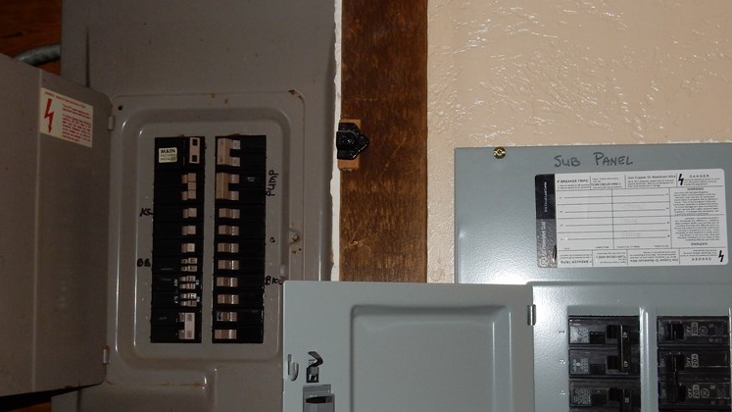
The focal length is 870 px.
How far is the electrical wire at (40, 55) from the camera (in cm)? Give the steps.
Edge pixels: (15, 59), (60, 47)
Real size ≈ 5.8 cm
Apparent size = √((60 - 15)² + (59 - 47)²) = 47 px
Depth = focal length · real size / apparent size = 870 · 5.8 / 47 = 107.4 cm
